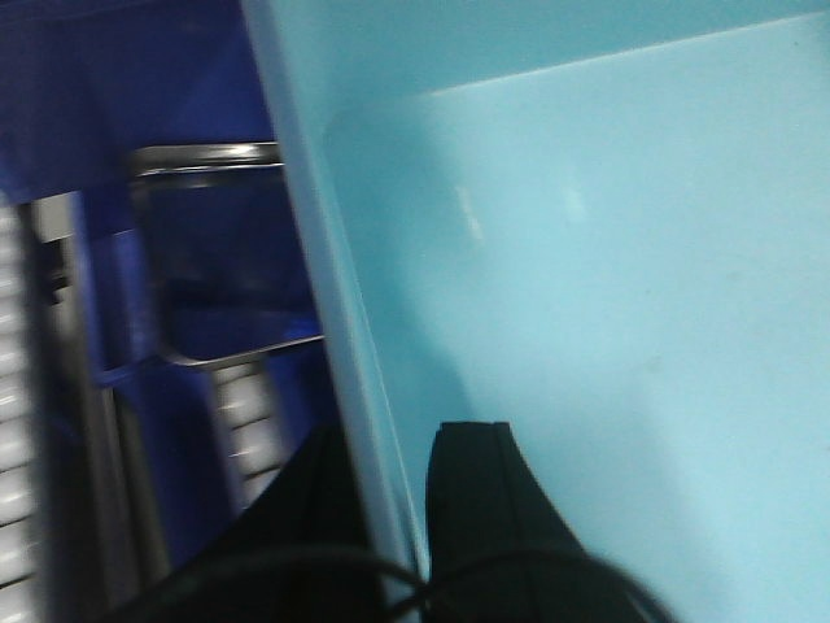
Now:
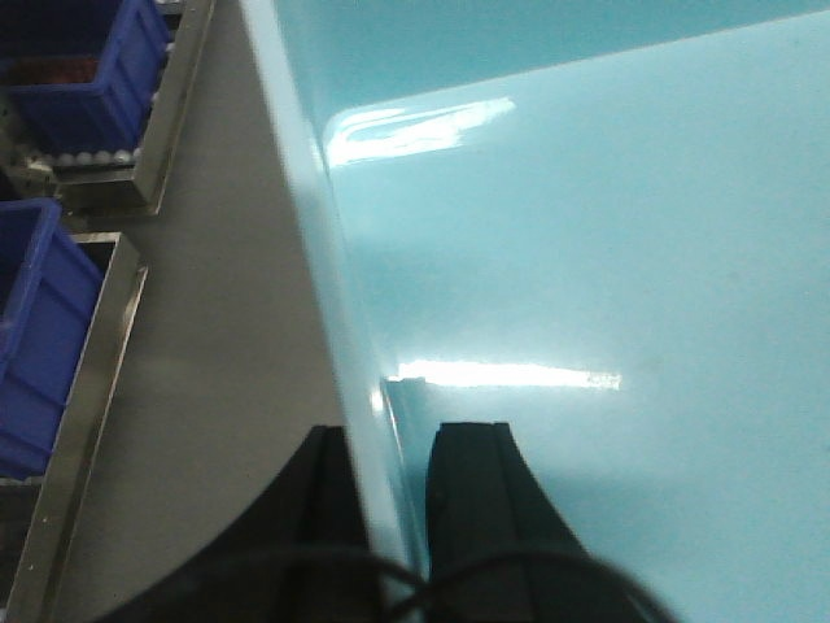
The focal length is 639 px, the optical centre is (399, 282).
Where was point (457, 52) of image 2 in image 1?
[458, 55]
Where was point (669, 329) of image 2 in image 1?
[670, 330]
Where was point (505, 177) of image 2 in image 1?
[506, 179]
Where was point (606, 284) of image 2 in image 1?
[607, 286]
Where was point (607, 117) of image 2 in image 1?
[608, 120]
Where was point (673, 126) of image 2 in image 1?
[674, 129]
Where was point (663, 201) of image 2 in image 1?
[663, 204]
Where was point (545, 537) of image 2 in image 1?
on the gripper
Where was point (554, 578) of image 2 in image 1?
on the gripper
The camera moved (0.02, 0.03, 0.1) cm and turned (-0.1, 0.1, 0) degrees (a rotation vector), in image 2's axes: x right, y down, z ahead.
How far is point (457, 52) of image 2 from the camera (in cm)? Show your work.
In image 1: (458, 55)
Lens distortion: small
With the camera's turn undone = (458, 55) rotated by (0.1, -0.1, 0) degrees = (457, 54)
Shift in y = 54 - 52 = 2 px, too small to triangulate
Depth by eye: about 19.4 cm
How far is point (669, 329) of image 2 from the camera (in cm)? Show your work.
In image 1: (670, 330)
Lens distortion: small
With the camera's turn undone = (670, 330) rotated by (0.1, -0.1, 0) degrees = (669, 329)
Shift in x = 669 - 669 = 0 px, too small to triangulate
Depth by eye: about 18.8 cm
